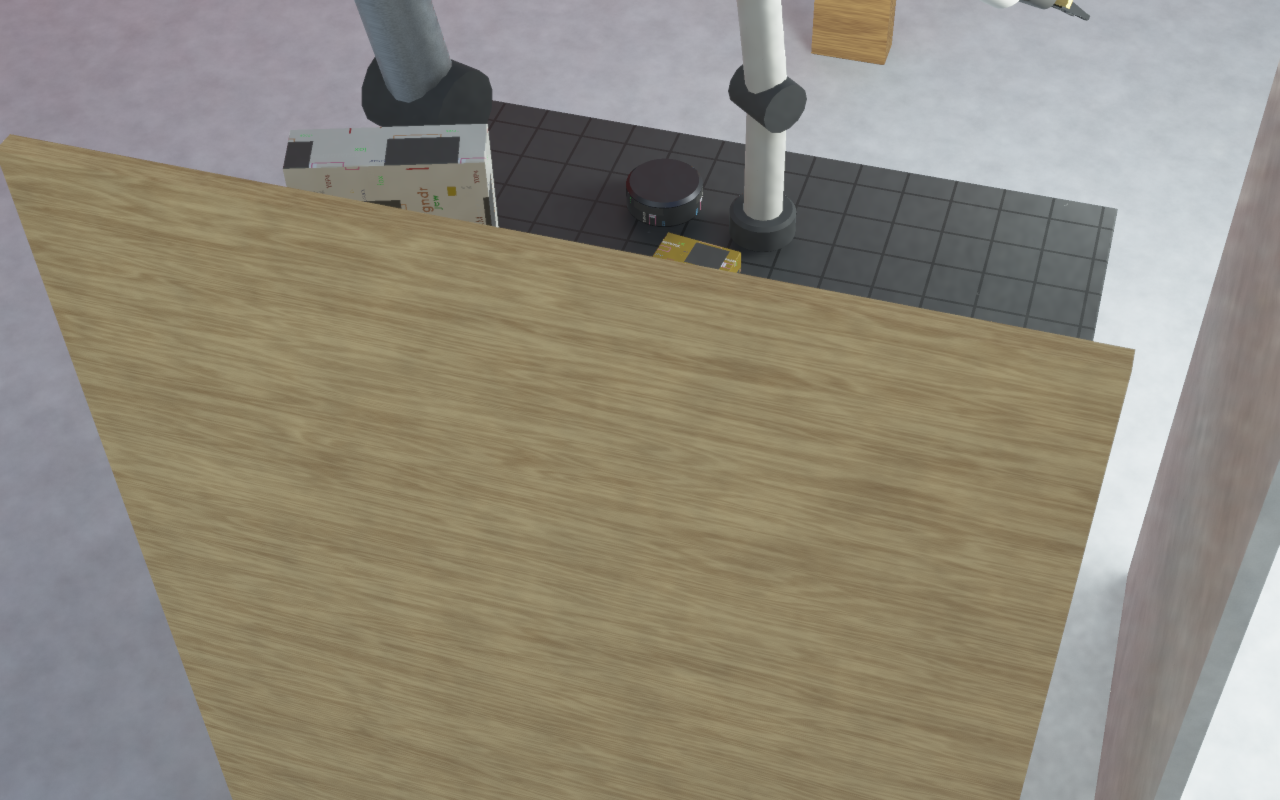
- So how far away from us is the can @ (664, 192) in this picture?
- Roughly 1.87 m from the viewpoint.
- Camera distance of the spot at pixel (1180, 206)?
- Looks like 2.85 m.
- Which of these two is further from the camera: the spot at pixel (39, 376), the spot at pixel (771, 222)?
- The spot at pixel (39, 376), by depth.
